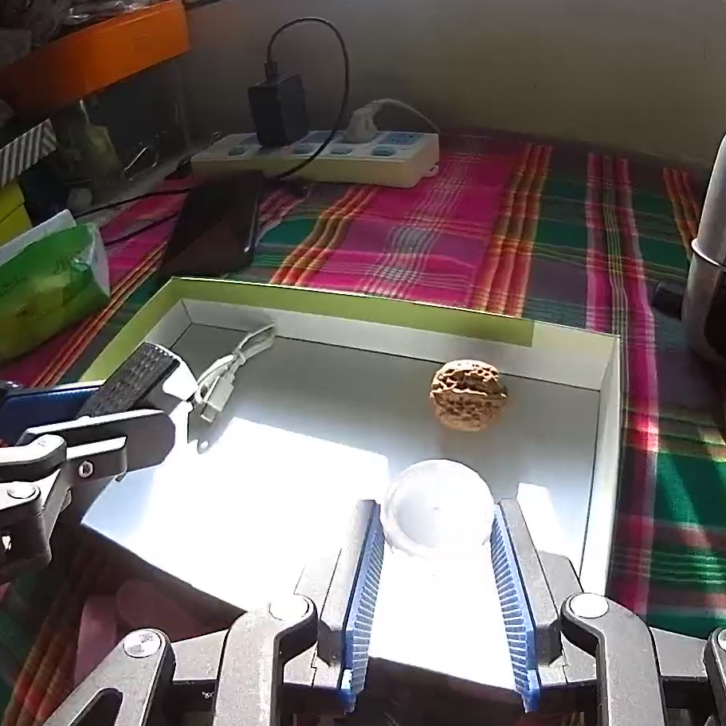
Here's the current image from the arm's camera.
Operator: how wide the walnut is in centimetres?
Robot: 3.2
Operator: Find the distance between the walnut and the camera. [centimetres]
Robot: 19.5
